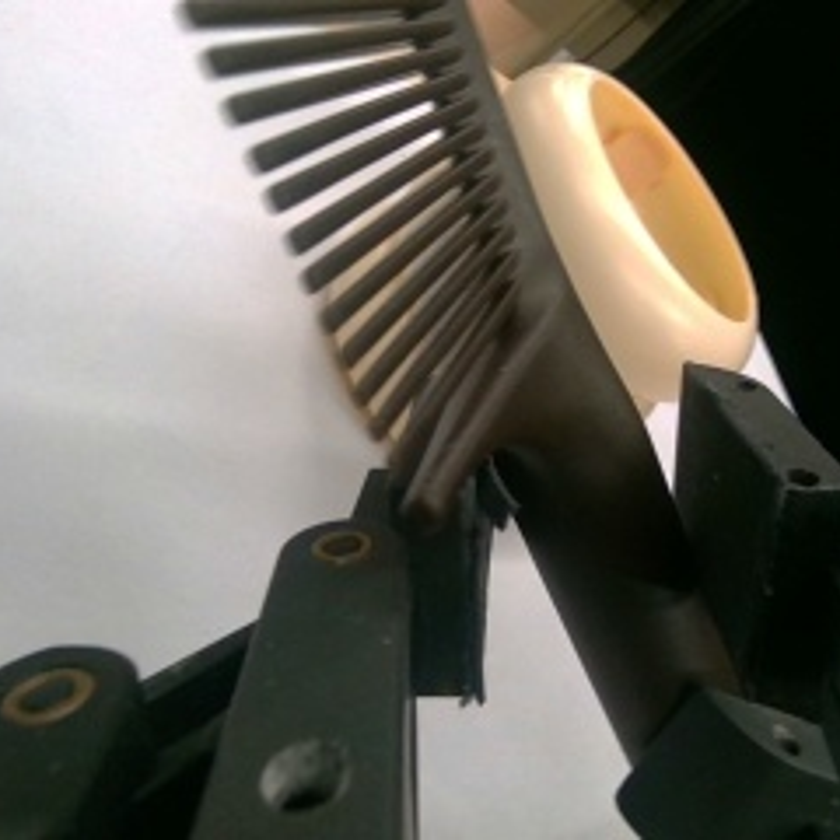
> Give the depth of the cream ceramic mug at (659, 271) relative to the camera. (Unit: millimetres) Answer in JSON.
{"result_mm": 181}
